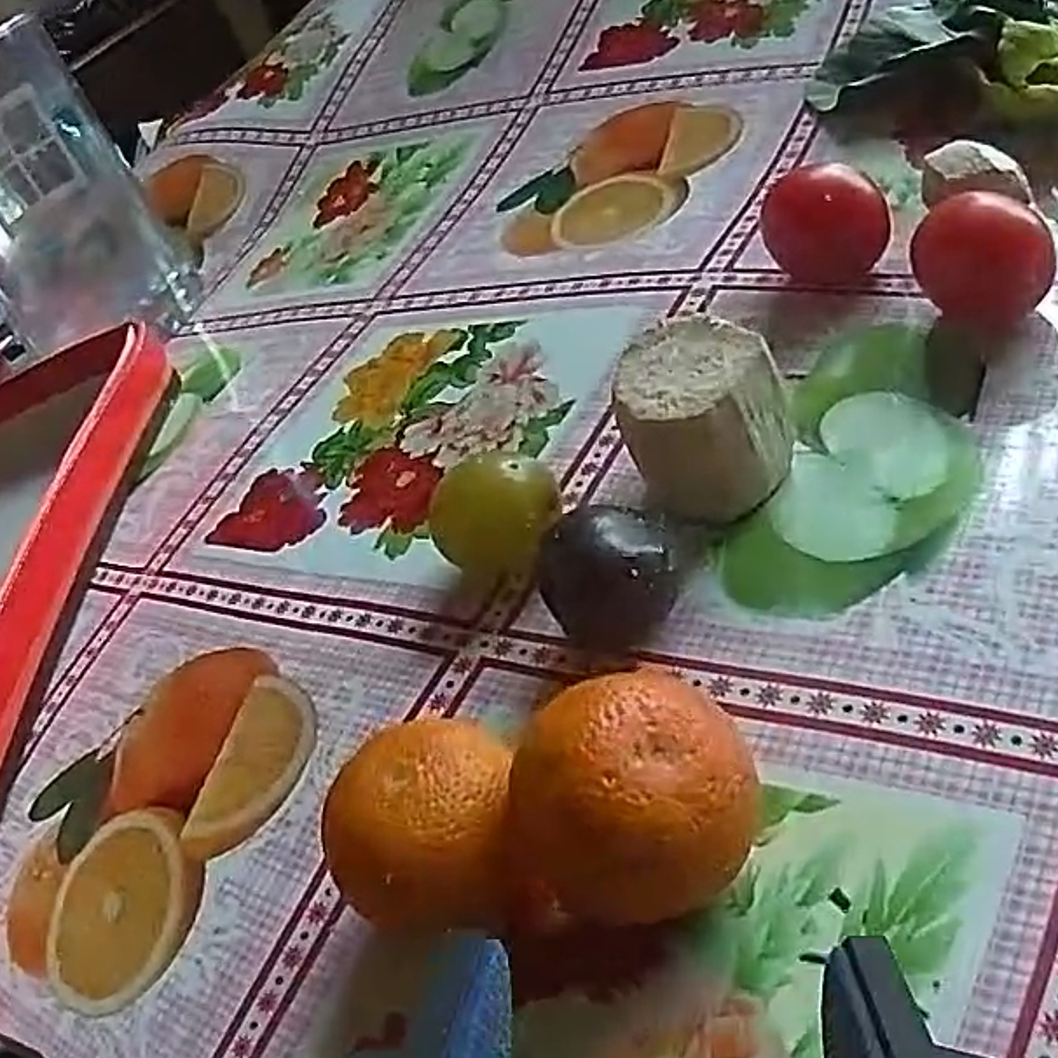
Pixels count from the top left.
Which way should the wrist camera pan, right or left, to bring the beige cut chunk to the middle of the image?
=> Right
Suppose the picture is spun 180°: on which side of the green fruit at pixel (491, 510) does the beige cut chunk land, right or left?
=> Left
